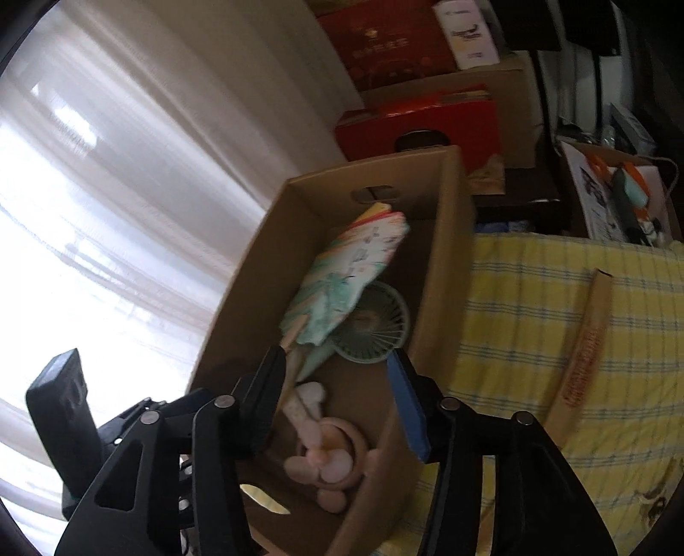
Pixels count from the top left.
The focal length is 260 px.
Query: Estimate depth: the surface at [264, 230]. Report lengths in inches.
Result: ~12.5 inches
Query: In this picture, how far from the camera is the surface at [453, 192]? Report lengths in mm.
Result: ~184 millimeters
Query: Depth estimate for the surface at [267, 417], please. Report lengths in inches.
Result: ~3.1 inches
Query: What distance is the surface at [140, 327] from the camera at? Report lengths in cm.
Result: ~30.8 centimeters
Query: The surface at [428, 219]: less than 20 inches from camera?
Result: yep
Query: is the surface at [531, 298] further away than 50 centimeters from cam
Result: nope
